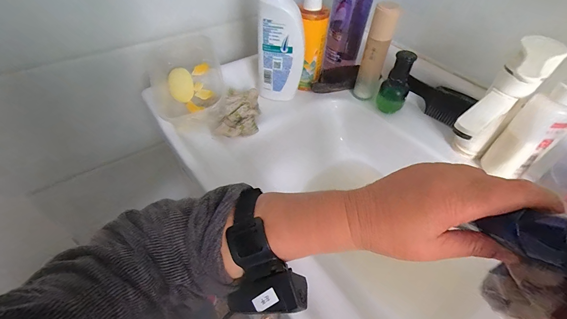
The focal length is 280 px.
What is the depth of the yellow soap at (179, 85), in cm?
48.1
